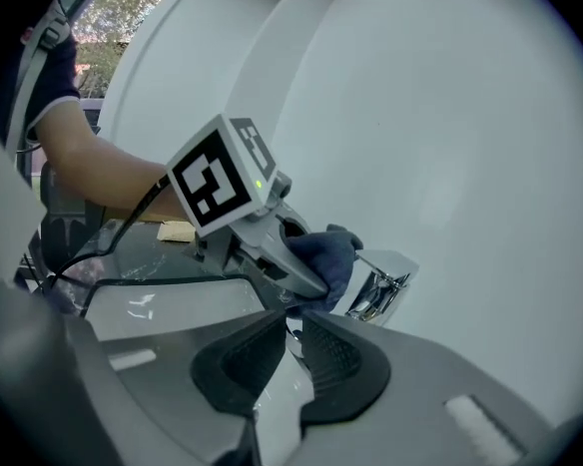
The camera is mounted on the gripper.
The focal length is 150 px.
The distance between the lens and the spot at (308,131) is 14.4 inches.
Measured from the camera, the spot at (326,251) is 5.6 inches away.
The spot at (271,262) sits 5.1 inches from the camera.
The distance from the camera to the spot at (362,179) is 10.1 inches.
The estimated distance from the spot at (412,322) to the spot at (216,130) is 12.0 inches.
The segment joining the spot at (271,262) and the spot at (326,251) has a length of 2.2 inches.
Taking depth into account, the spot at (308,131) and the spot at (362,179) are 8.8 inches apart.
Taking the spot at (216,130) as the reference, the spot at (412,322) is farther away by 3.8 inches.
